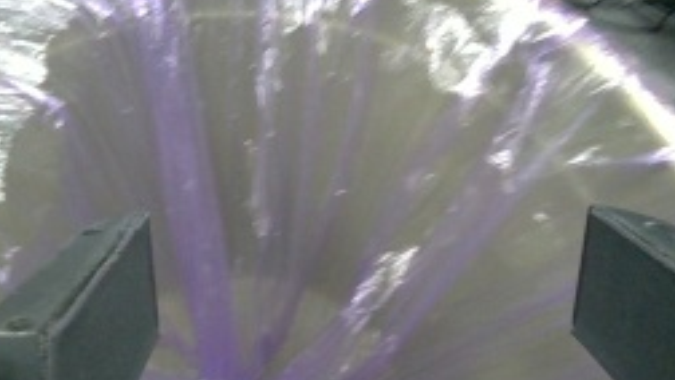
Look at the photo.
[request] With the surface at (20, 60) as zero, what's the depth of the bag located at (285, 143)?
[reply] by 5.9 cm
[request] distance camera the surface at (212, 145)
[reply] The surface at (212, 145) sits about 18.5 cm away.
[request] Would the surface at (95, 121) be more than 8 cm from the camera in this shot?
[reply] Yep
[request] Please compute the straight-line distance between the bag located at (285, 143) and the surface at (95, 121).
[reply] They're about 6.1 cm apart.
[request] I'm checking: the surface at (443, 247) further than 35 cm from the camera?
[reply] Nope
